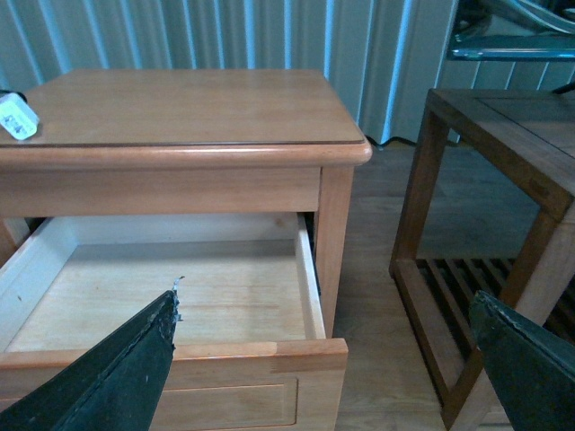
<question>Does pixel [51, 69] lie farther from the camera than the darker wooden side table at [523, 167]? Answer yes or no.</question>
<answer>yes</answer>
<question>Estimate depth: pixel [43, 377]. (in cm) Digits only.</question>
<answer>27.4</answer>
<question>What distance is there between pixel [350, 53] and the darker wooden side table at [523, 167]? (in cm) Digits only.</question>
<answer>116.8</answer>
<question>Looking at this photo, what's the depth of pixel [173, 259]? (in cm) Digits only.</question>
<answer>52.6</answer>
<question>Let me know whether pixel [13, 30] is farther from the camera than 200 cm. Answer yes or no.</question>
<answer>no</answer>
